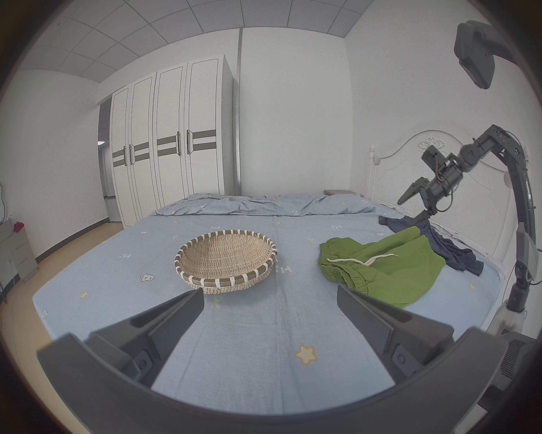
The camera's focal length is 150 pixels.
Operator: Who is nearer to the camera, the spot at (306, 164) or the spot at (358, 280)?
Robot: The spot at (358, 280).
Operator: Is the spot at (218, 346) in front of the spot at (338, 177), as seen from the camera?
Robot: Yes.
Operator: Need to know the nearer one: the spot at (343, 325) or the spot at (155, 236).
Robot: The spot at (343, 325).
Operator: How far is the spot at (324, 123) from me, looking through this camera? Roughly is fine. Write numbers in words.
Robot: One thousand six hundred eighty-four millimetres.
Operator: Measure how far the spot at (306, 164) and the spot at (155, 236) are from each other. Roughly is fine. Write numbers in words.
Robot: One thousand eight hundred eleven millimetres.
Operator: Give the 3D distance separating the spot at (338, 177) and the spot at (218, 346). Roughly is fine. Write numbers in words.
Robot: Two thousand one hundred sixty-three millimetres.
